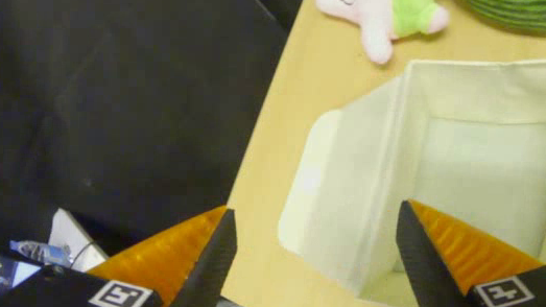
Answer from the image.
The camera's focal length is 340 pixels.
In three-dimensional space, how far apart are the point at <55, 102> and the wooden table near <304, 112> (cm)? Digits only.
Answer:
53.0
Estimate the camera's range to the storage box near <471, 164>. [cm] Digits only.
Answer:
38.2
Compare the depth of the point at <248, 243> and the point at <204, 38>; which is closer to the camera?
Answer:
point at <248, 243>
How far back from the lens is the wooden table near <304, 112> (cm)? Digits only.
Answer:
56.3
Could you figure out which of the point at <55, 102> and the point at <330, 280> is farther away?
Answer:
point at <55, 102>
